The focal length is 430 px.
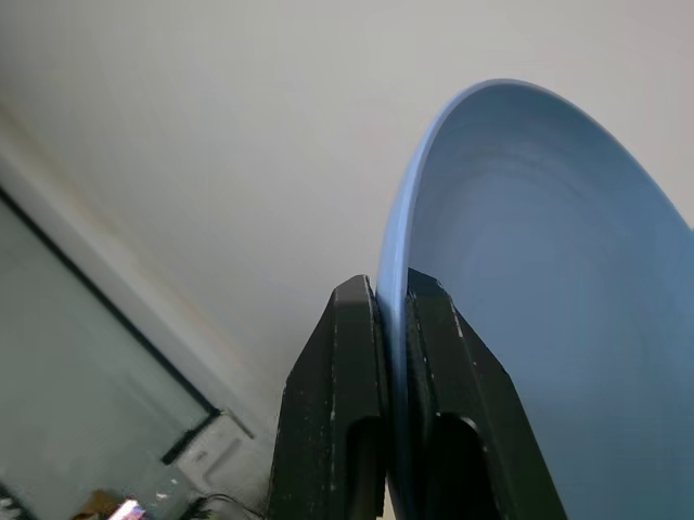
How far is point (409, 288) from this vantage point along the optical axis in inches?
3.13

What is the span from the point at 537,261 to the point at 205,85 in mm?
807

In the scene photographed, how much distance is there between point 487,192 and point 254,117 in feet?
2.383

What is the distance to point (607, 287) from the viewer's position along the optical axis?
18.8 centimetres

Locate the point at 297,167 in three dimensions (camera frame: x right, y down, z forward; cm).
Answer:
(-8.1, -17.5, 81.0)

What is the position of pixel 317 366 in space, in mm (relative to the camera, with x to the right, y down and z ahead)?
(-4, 17, 68)

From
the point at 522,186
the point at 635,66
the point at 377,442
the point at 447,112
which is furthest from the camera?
the point at 635,66

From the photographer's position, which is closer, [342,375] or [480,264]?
[342,375]

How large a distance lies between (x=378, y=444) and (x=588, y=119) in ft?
0.528

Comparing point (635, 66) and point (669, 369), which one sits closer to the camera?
point (669, 369)

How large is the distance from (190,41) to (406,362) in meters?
0.875

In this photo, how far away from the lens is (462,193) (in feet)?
0.457

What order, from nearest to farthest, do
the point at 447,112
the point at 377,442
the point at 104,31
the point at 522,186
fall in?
the point at 377,442
the point at 447,112
the point at 522,186
the point at 104,31

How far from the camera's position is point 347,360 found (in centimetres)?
6.6

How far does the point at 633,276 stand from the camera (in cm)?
19.2

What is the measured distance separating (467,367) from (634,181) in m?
0.166

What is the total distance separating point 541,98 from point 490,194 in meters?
0.038

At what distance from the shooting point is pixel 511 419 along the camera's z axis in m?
0.061

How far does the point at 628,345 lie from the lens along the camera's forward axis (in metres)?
0.184

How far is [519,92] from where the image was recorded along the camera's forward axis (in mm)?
141

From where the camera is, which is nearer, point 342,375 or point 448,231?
point 342,375

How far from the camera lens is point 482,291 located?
0.144 meters

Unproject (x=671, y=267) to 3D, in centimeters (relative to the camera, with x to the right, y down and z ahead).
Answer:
(14.7, 0.3, 18.7)
